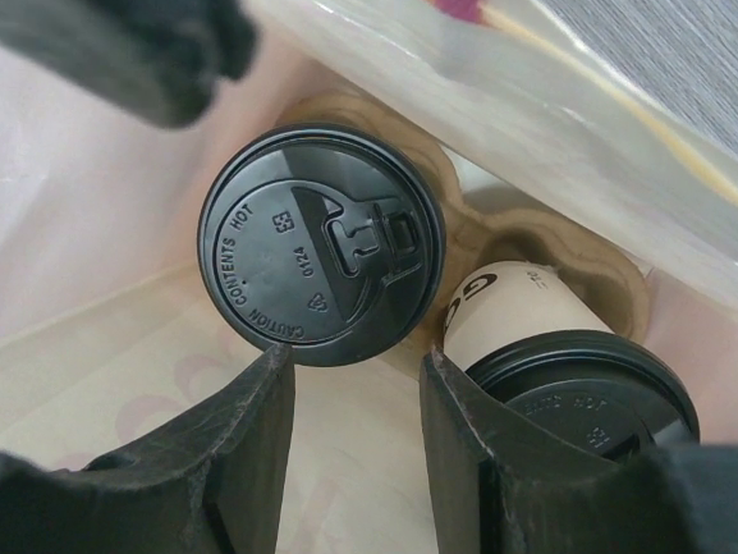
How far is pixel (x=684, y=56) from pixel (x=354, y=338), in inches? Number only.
10.1
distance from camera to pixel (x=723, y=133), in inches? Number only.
12.3
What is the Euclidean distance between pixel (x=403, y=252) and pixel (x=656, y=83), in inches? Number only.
8.5
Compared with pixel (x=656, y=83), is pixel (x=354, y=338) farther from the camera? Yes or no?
no
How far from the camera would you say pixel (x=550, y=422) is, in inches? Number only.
7.0
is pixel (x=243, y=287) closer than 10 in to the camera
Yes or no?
yes
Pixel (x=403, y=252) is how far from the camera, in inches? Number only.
7.5
